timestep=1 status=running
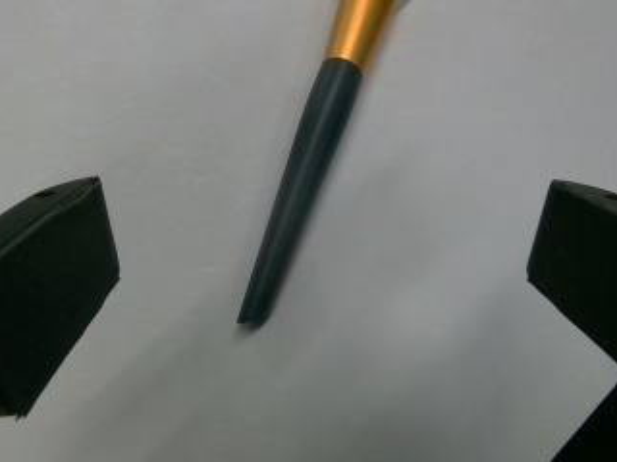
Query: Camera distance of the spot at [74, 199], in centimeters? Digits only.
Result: 7.3
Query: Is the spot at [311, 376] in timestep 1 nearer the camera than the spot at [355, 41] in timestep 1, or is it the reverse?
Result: spot at [311, 376] in timestep 1
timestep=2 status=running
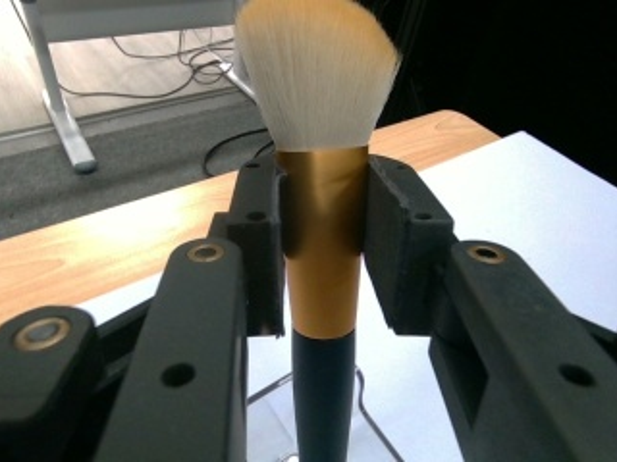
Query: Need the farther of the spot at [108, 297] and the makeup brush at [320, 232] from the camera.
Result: spot at [108, 297]
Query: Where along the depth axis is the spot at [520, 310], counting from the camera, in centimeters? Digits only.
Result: 6.6
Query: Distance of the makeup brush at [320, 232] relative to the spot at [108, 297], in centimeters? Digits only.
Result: 21.2
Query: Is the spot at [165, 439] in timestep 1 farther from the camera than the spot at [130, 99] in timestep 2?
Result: nope
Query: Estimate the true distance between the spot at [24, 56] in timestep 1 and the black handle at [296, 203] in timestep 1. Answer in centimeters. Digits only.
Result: 12.9
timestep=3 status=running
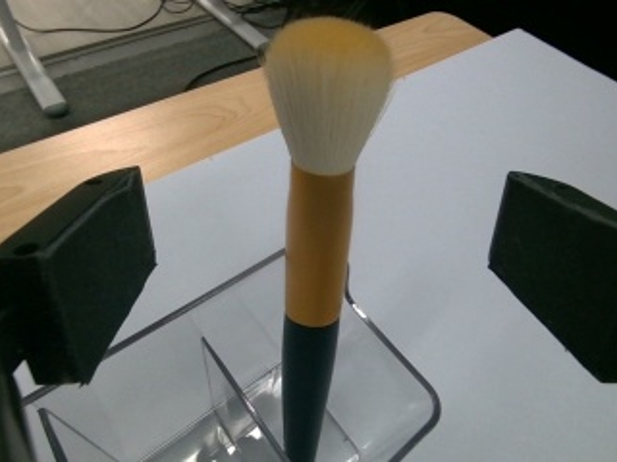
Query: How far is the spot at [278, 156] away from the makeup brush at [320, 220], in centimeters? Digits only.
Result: 20.4
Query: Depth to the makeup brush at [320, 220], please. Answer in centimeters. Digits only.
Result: 10.3
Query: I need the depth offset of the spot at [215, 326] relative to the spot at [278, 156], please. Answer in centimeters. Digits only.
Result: -17.3
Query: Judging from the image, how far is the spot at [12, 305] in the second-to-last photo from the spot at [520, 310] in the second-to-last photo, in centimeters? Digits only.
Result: 31.1
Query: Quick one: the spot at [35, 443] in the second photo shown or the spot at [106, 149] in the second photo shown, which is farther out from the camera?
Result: spot at [106, 149] in the second photo shown
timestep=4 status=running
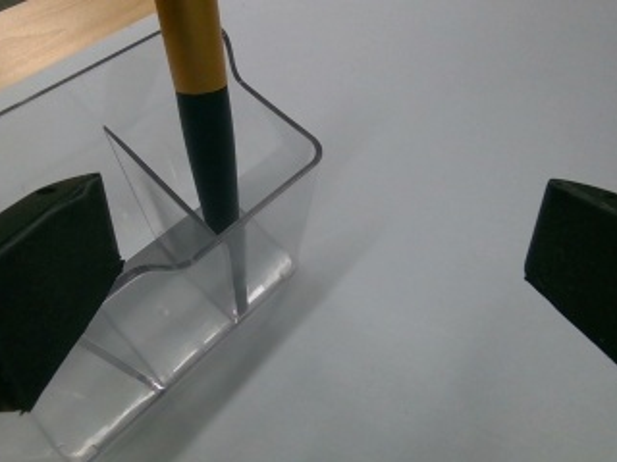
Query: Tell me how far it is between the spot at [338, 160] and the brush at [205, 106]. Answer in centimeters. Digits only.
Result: 12.0
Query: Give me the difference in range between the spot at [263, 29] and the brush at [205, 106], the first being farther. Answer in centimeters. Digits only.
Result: 15.9
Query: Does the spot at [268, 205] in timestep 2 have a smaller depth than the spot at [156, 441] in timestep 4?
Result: yep
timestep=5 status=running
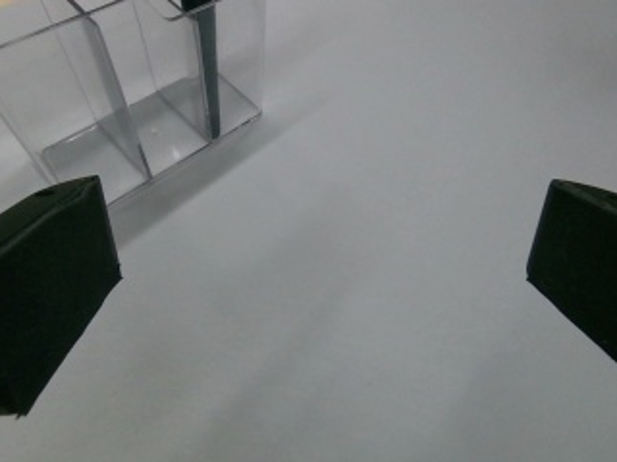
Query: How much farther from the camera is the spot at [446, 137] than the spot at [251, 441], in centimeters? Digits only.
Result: 9.8
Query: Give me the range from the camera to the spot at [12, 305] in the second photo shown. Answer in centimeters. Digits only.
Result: 27.2
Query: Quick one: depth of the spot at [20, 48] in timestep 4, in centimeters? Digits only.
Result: 28.7
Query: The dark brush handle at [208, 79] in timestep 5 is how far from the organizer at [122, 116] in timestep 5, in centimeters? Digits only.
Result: 4.7
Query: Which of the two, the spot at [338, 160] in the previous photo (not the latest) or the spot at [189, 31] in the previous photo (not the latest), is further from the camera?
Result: spot at [338, 160] in the previous photo (not the latest)
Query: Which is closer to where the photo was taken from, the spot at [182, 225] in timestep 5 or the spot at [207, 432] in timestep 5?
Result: spot at [207, 432] in timestep 5
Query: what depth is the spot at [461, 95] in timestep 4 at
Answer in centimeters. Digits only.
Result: 27.4
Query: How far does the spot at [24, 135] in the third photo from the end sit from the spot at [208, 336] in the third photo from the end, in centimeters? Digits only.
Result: 134.6
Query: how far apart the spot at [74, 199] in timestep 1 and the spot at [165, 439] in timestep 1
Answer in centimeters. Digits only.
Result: 9.2
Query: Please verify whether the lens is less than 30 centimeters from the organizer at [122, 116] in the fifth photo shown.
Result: yep
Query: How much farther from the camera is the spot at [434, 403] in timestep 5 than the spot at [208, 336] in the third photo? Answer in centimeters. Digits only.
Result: 6.1
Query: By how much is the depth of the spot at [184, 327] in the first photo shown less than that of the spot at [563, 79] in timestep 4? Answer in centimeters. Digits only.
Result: 14.8
